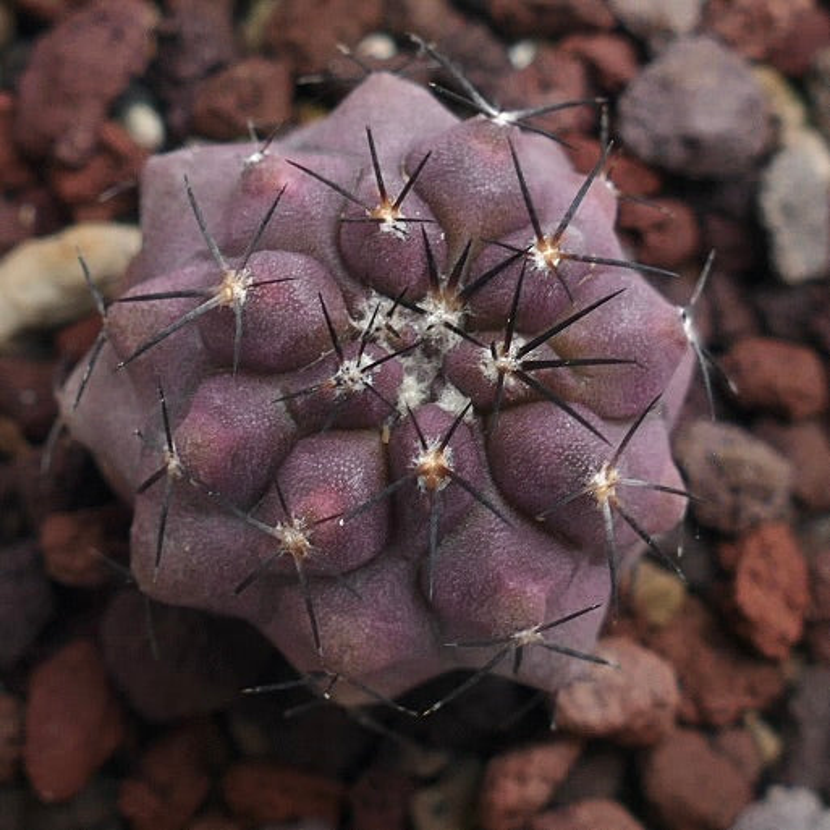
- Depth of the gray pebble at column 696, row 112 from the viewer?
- 0.131 meters
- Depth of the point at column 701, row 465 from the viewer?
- 0.128 meters
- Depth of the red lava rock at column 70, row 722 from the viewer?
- 0.120 meters
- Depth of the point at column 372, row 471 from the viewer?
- 0.097 meters
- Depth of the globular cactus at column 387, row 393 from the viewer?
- 0.097 meters
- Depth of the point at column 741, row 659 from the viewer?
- 0.126 meters
